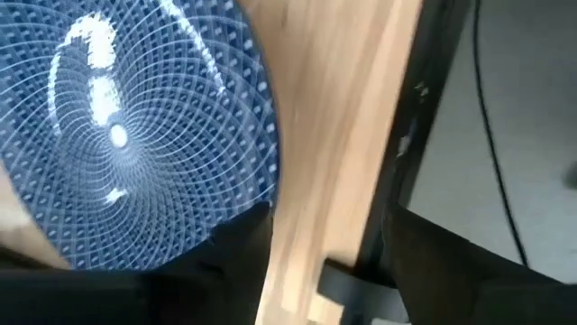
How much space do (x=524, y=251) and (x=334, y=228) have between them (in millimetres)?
104

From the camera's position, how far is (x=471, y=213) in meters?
0.159

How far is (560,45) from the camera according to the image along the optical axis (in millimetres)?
129

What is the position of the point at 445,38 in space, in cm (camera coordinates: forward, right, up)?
(13.8, 7.4, 6.0)

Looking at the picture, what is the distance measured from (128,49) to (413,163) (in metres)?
0.182

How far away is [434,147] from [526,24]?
66 mm

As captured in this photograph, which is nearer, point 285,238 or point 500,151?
point 500,151

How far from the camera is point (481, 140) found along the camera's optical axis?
0.148 meters

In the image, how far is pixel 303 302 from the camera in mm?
209

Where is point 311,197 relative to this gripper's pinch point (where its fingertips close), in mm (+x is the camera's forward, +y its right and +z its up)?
(73, 2, -1)

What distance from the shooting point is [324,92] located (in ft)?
0.532

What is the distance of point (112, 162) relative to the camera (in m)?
0.202

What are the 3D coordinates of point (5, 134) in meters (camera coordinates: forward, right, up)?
(0.200, -0.197, 0.021)

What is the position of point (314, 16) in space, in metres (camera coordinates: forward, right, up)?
(0.153, 0.012, 0.078)

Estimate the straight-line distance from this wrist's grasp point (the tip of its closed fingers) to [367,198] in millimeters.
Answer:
72

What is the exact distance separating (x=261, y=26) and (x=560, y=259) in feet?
0.668

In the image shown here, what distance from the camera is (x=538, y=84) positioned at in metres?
0.134

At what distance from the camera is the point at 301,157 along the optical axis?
177 millimetres

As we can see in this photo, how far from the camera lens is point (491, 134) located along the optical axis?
146 mm

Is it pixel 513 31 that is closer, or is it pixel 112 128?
pixel 513 31

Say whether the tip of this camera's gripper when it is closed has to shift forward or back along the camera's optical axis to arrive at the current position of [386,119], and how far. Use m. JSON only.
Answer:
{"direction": "forward", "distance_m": 0.047}

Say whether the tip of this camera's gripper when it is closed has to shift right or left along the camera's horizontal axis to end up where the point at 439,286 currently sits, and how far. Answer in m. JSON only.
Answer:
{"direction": "right", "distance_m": 0.024}

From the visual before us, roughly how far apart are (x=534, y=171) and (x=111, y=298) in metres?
0.181

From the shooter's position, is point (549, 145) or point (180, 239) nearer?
point (549, 145)

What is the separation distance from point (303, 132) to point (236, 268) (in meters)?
0.119
